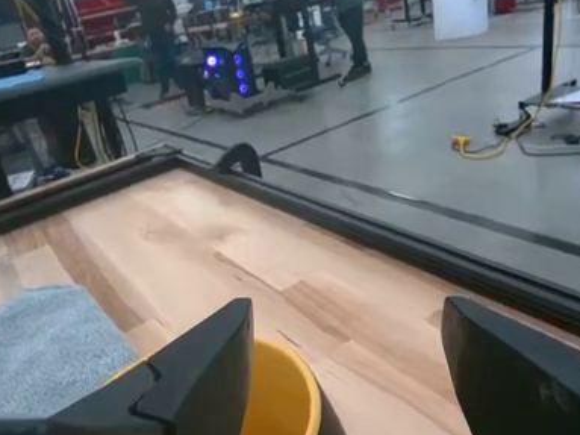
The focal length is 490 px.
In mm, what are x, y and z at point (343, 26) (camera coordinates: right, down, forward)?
(535, -1915, 4960)

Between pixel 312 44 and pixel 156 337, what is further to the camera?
pixel 312 44

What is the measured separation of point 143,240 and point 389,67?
534.5 cm

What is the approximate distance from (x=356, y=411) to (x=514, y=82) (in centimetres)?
451.3

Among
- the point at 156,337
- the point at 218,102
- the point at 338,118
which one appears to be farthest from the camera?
the point at 218,102

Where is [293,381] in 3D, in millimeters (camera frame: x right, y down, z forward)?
(1, 59, 176)

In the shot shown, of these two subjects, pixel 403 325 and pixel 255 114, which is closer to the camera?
pixel 403 325

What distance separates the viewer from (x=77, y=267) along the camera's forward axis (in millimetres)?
536

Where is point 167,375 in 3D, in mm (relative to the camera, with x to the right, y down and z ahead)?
(-17, 22, 69)

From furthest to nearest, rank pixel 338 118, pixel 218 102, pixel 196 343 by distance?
pixel 218 102, pixel 338 118, pixel 196 343

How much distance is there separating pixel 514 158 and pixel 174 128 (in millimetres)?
3390

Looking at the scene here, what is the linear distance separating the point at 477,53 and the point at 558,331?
18.171 ft

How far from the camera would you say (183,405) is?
6.3 cm

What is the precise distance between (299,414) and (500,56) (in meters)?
5.511

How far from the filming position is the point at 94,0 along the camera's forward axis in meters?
5.043

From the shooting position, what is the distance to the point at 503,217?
2256 mm

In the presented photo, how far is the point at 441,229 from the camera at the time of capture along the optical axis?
2274mm

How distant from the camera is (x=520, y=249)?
6.518 ft

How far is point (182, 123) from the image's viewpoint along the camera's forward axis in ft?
16.852

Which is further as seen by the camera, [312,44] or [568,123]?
[312,44]

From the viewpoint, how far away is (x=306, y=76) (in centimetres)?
513.9

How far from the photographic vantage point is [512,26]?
5.869 m

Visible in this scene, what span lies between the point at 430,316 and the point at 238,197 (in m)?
0.343
